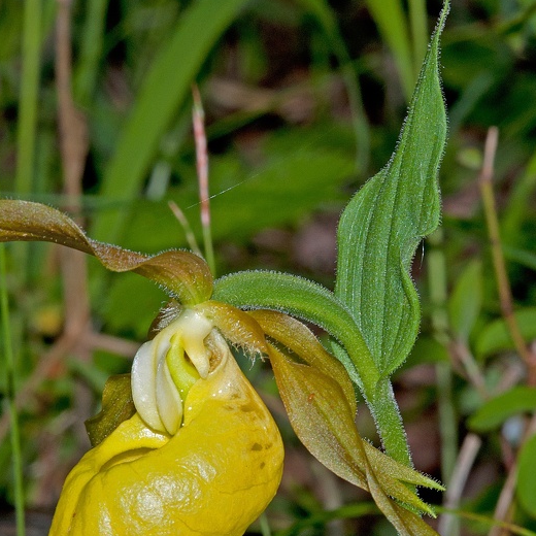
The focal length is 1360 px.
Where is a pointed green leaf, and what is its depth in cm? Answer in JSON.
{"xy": [394, 224], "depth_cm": 19.5}
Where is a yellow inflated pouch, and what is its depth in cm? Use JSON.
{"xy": [171, 477], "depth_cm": 20.2}
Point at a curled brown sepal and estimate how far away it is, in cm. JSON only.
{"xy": [51, 230], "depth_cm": 19.4}
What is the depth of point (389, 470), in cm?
20.1
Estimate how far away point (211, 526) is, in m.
0.202
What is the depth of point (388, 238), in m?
0.197
